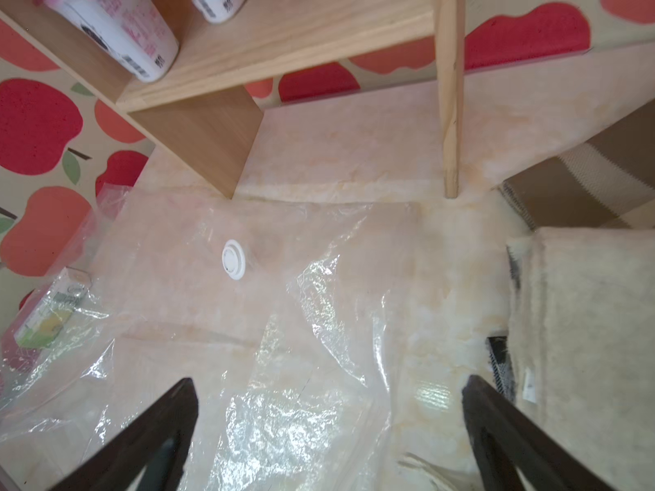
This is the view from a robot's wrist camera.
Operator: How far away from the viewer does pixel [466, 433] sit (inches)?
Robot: 10.1
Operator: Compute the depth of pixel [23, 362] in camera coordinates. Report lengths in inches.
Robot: 21.6
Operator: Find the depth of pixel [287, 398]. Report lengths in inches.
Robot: 13.0
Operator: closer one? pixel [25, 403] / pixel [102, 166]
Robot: pixel [25, 403]
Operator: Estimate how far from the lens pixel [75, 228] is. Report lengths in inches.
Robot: 25.0
